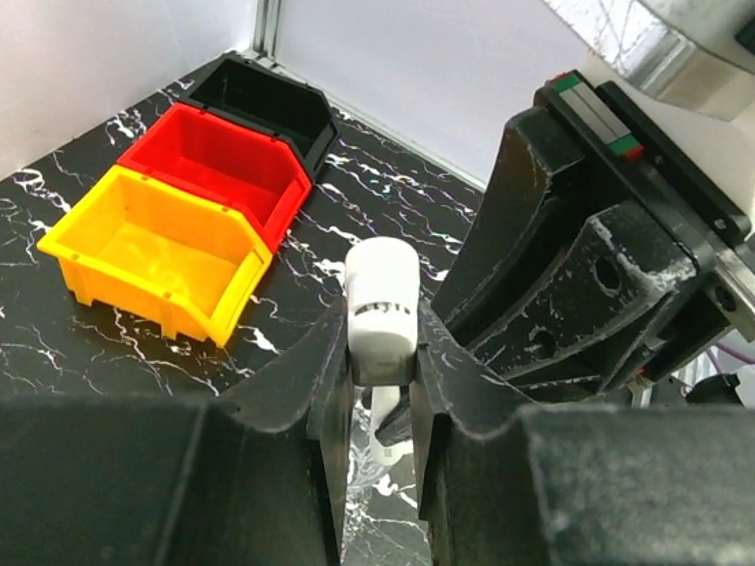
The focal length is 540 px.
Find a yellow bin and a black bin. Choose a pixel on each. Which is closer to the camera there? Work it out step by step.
Yellow bin: at (147, 248), depth: about 57.7 cm
Black bin: at (238, 90), depth: about 73.1 cm
Comparison: 57.7 < 73.1
Answer: yellow bin
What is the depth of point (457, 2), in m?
0.713
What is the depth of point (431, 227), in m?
0.715
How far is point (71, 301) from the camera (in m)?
0.521
